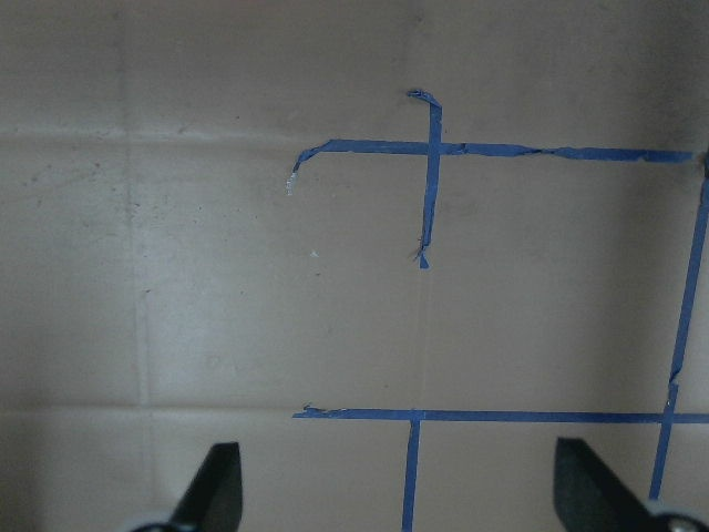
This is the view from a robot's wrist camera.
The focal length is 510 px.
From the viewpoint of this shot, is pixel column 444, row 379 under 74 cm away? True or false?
true
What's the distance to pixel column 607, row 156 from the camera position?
43.3 cm
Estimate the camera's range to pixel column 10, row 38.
40.0 cm
